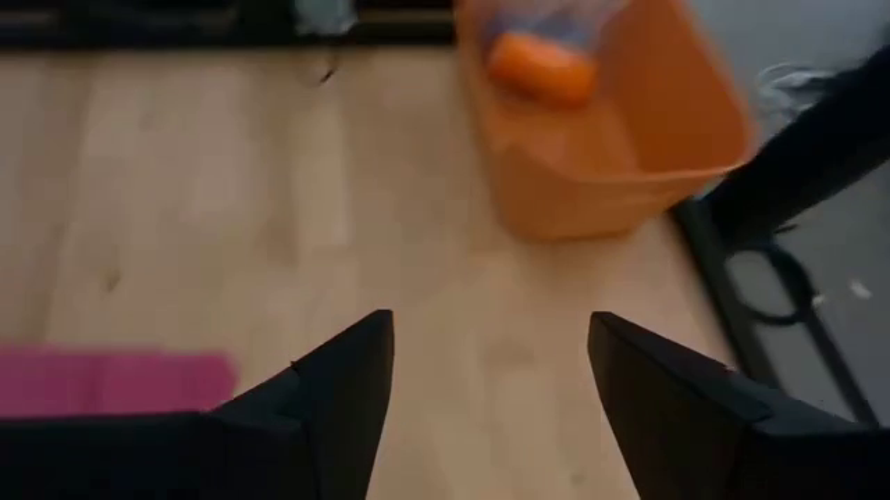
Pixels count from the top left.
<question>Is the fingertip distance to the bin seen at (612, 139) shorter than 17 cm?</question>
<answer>no</answer>
